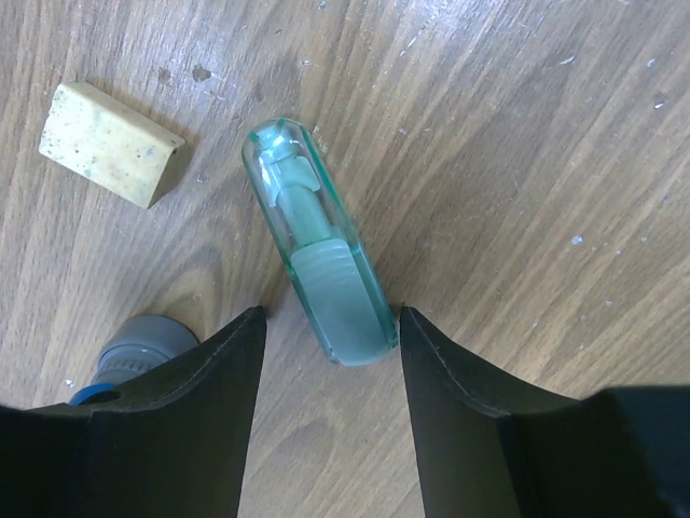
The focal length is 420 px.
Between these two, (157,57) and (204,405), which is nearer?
(204,405)

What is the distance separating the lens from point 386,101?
121mm

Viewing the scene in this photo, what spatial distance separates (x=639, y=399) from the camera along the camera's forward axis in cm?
3.3

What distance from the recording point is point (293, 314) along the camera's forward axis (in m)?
0.155

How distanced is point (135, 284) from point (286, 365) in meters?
0.063

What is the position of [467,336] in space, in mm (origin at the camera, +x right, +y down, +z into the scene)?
(45, 28, 158)

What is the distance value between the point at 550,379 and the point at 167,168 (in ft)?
0.521

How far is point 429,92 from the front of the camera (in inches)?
4.72

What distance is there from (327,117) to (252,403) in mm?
89

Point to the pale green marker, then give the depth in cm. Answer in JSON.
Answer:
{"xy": [317, 242], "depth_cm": 12.5}

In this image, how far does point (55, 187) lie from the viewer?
0.440ft

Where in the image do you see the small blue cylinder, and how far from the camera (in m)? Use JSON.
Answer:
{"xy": [135, 350], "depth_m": 0.140}

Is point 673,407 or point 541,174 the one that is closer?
point 673,407

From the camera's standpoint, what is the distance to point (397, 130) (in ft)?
0.409

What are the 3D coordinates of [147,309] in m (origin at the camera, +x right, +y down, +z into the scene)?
(-0.074, 0.018, 0.155)

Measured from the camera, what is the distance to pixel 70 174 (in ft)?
0.433

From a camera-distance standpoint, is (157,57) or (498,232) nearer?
(157,57)

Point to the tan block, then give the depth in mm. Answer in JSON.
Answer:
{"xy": [108, 142], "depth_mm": 115}

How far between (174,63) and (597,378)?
187mm

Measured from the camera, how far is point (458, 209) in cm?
13.6
